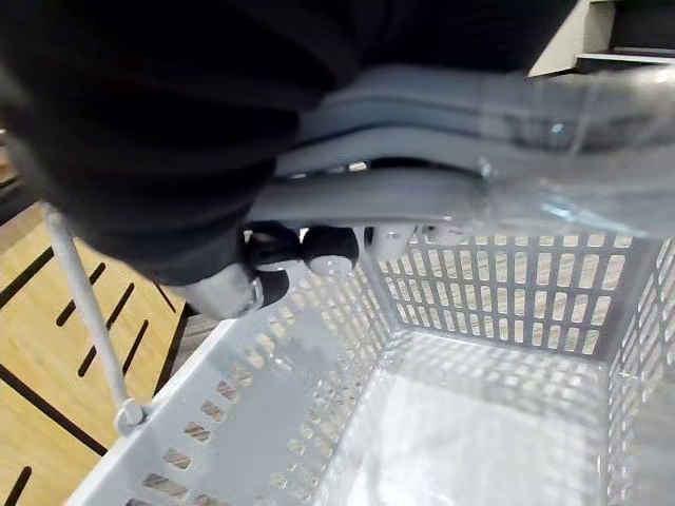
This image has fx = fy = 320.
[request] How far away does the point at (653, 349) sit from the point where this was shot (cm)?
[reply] 20.2
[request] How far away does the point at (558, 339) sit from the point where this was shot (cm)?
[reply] 29.2
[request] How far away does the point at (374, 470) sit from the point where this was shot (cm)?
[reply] 28.9
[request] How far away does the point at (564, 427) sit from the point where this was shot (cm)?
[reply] 26.5
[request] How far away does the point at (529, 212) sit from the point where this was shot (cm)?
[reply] 6.4
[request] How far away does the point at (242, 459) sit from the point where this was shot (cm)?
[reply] 20.7
